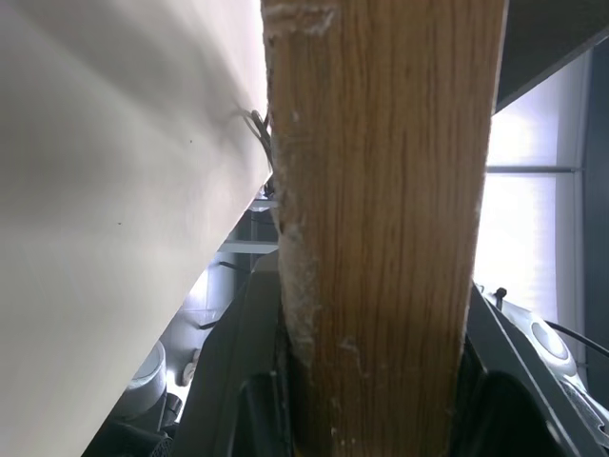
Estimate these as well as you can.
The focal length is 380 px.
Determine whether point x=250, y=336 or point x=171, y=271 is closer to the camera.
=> point x=250, y=336
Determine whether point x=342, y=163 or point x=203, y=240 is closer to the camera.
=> point x=342, y=163
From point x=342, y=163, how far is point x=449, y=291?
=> 1.0 in
